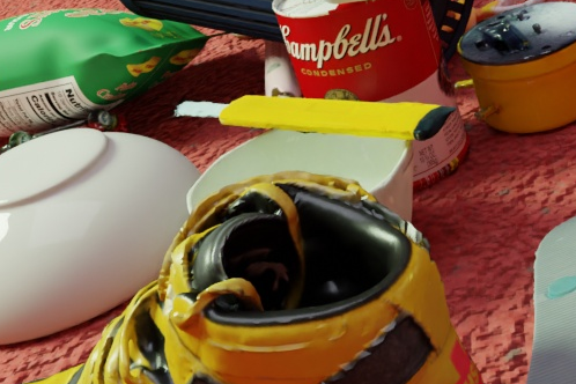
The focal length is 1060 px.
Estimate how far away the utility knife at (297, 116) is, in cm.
56.2
